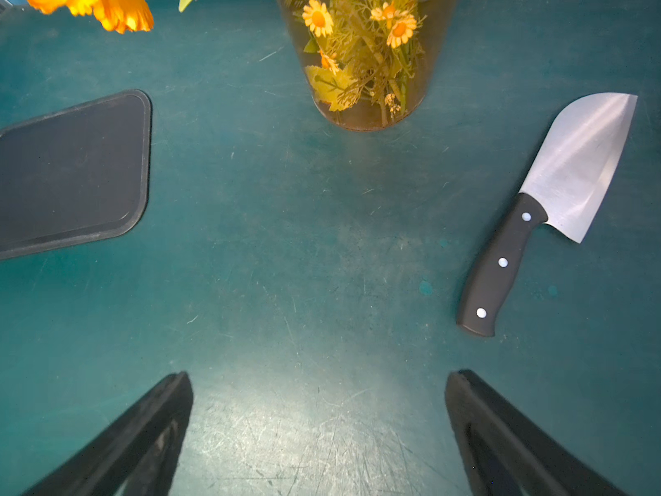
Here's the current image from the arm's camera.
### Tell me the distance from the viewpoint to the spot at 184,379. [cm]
From the viewpoint of this photo, the spot at 184,379 is 9.8cm away.

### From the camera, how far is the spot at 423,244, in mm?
In camera coordinates, the spot at 423,244 has a depth of 295mm.

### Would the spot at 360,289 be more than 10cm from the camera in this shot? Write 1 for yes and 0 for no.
1

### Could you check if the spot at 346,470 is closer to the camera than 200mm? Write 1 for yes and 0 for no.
0

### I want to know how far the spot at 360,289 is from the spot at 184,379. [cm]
The vector from the spot at 360,289 to the spot at 184,379 has a length of 21.0cm.

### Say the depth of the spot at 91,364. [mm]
The spot at 91,364 is at a depth of 305mm.

